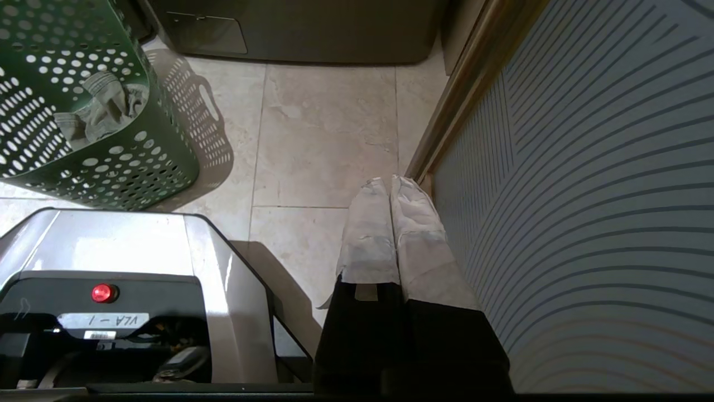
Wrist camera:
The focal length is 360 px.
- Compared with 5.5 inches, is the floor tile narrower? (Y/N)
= N
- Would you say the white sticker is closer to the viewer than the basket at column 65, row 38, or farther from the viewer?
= closer
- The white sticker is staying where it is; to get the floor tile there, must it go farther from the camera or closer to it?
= closer
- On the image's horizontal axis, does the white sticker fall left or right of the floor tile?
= left
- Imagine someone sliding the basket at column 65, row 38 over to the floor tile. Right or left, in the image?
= right
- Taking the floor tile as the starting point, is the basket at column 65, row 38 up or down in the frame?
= up
